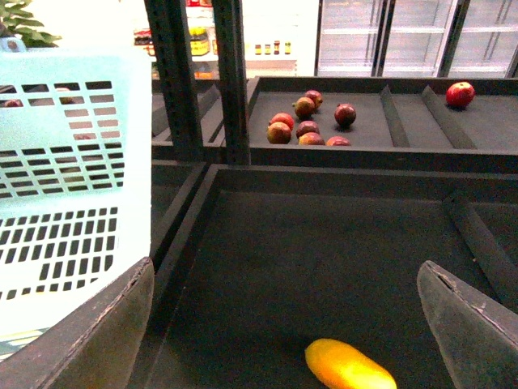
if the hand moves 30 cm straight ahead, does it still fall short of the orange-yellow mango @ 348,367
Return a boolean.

false

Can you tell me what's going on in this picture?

A gripper reaches over a dark, divided display with a yellow-orange item in the near section, several reddish round fruits further back and a pale slotted crate on the left.

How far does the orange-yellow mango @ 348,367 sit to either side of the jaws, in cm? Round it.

Roughly 11 cm right.

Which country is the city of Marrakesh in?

Marrakesh is in Morocco.

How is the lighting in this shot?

The background is brightly lit, while the dark display in front looks much dimmer.

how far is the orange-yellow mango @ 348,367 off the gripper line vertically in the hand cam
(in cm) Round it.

Roughly 34 cm down.

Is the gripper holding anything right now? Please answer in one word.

No

